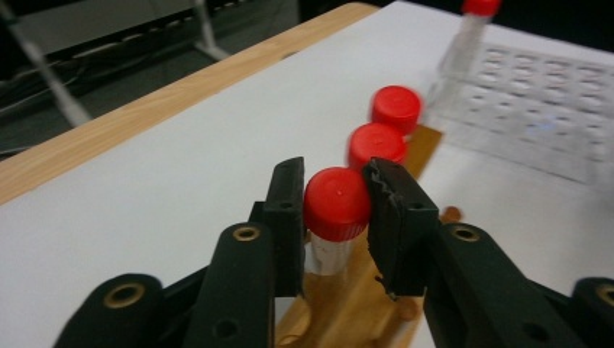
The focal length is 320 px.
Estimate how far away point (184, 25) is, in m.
2.041
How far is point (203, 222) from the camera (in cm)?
24.7
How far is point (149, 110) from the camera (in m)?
0.385
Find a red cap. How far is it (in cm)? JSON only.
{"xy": [338, 203], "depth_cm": 8.6}
